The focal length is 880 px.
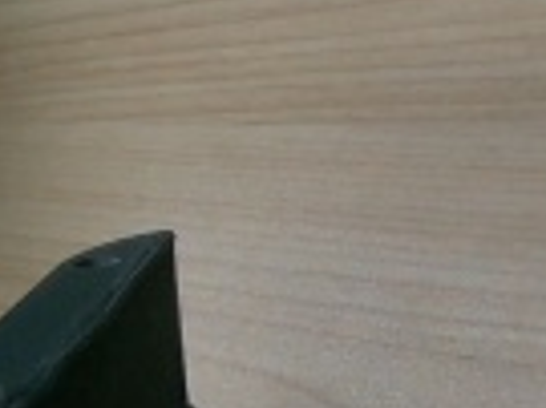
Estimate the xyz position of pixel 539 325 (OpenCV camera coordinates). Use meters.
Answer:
(0.036, 0.016, 0.113)

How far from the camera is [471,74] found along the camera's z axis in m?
0.14

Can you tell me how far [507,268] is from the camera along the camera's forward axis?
0.12m

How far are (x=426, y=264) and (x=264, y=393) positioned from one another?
0.095ft

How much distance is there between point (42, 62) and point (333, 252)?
0.258 ft

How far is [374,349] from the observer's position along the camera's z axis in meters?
0.12

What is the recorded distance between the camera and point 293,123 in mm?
148

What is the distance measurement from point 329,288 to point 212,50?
0.188ft

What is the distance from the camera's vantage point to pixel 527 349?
0.11 metres

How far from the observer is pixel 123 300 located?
83mm

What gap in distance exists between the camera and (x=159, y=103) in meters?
0.16

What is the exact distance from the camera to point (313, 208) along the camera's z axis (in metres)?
0.14

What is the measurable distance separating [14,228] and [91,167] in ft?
0.05

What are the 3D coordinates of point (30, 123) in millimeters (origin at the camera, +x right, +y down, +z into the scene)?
(-43, -15, 171)

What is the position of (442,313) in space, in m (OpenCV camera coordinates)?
(0.024, 0.015, 0.120)

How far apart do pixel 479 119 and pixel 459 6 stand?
2.5 cm

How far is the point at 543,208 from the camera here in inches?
4.82
